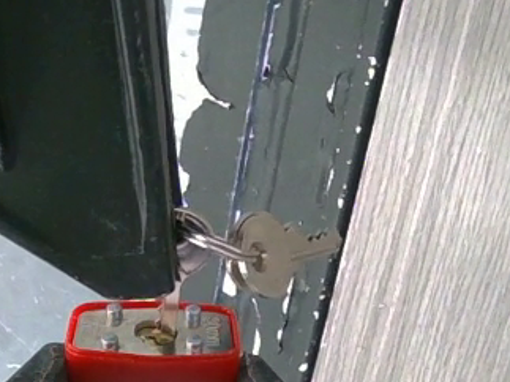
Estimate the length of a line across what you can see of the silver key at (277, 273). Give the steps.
Real size ≈ 1.4 cm
Edge pixels: (271, 297), (290, 230)
Apparent size = sqrt((290 - 271)^2 + (297 - 230)^2) = 70 px
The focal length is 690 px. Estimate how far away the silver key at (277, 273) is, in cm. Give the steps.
Distance = focal length * real size / apparent size = 690 * 1.4 / 70 = 13.8 cm
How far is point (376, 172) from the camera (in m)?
0.293
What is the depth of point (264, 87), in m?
0.330
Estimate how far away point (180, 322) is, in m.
0.135
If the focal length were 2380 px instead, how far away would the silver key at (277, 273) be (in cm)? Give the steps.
Distance = focal length * real size / apparent size = 2380 * 1.4 / 70 = 47.6 cm
